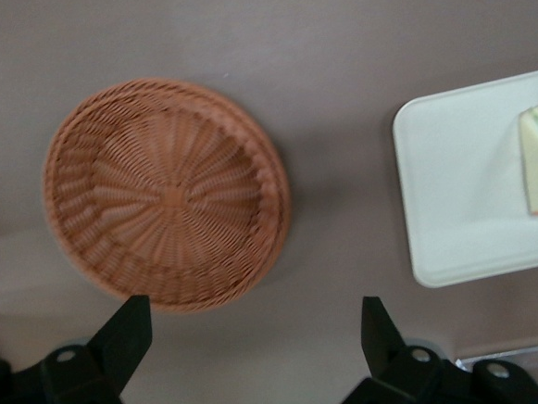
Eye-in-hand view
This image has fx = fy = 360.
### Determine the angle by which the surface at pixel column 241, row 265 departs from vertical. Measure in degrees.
35

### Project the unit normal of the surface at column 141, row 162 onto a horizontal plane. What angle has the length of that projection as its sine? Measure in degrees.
5

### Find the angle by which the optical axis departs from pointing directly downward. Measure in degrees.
19

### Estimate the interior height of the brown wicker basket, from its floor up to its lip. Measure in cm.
4.5

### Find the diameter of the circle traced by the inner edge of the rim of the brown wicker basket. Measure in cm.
27.1

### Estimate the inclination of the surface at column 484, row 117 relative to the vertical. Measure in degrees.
90

